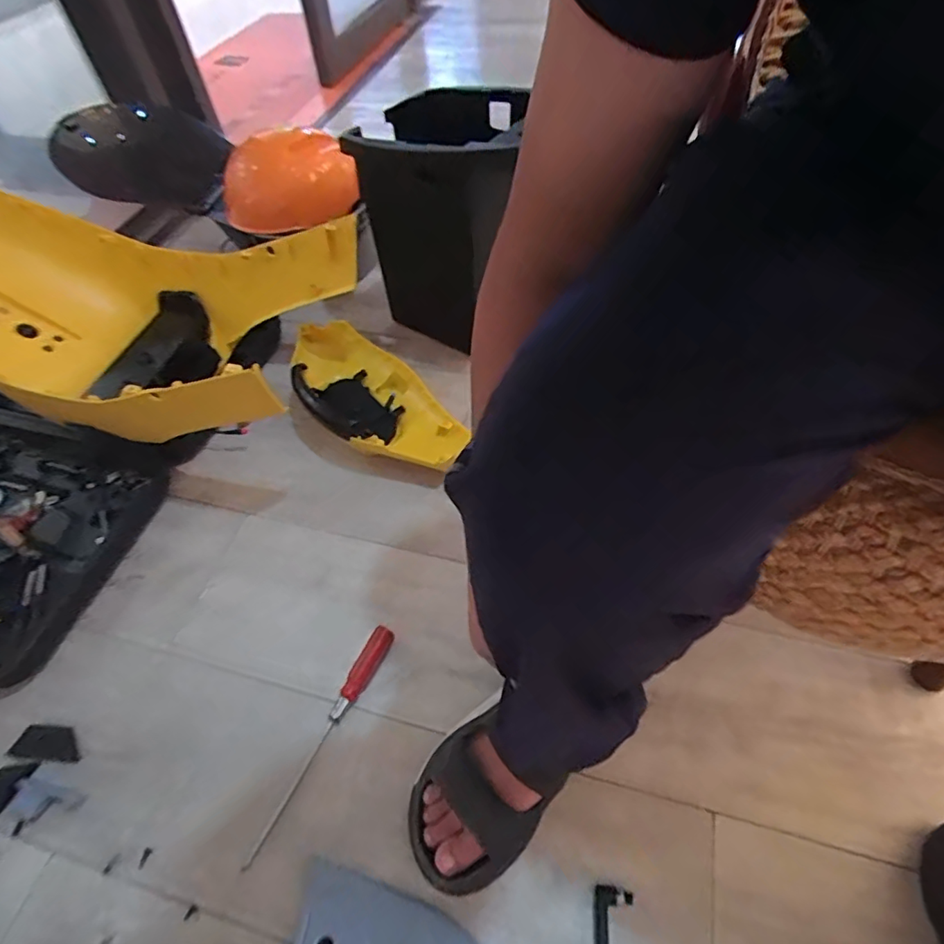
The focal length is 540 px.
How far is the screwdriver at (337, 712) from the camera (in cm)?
57.9
